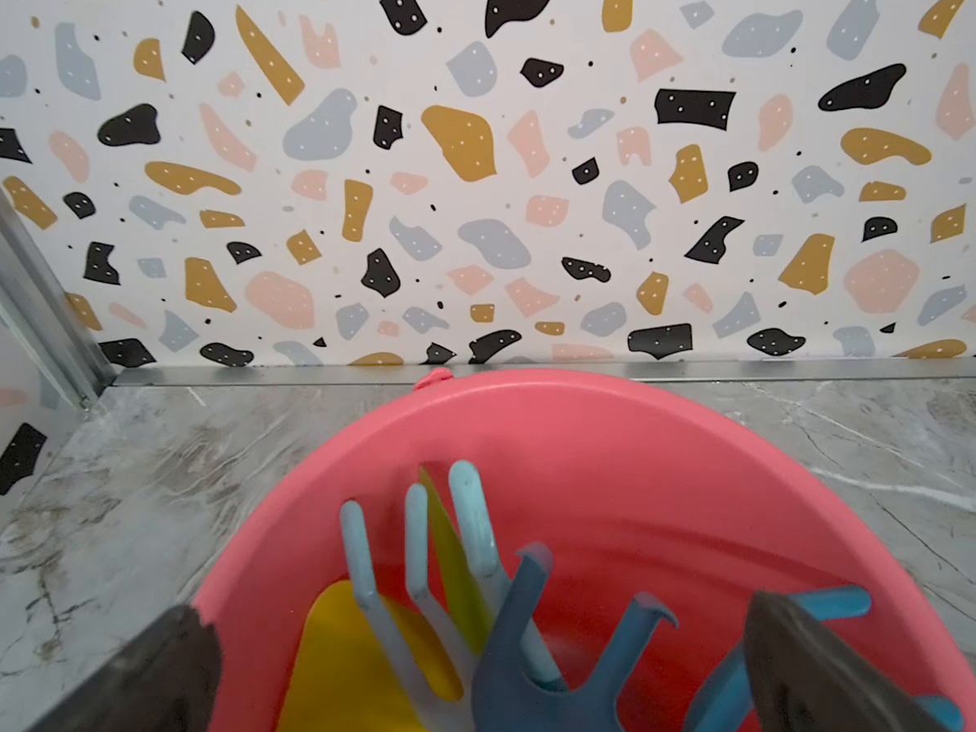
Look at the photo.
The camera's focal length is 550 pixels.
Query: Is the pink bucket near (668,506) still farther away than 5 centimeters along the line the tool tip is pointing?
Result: yes
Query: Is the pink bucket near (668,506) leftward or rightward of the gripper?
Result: right
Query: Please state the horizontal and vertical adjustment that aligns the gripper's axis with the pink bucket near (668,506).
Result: right: 7.3 centimeters; down: 7.2 centimeters
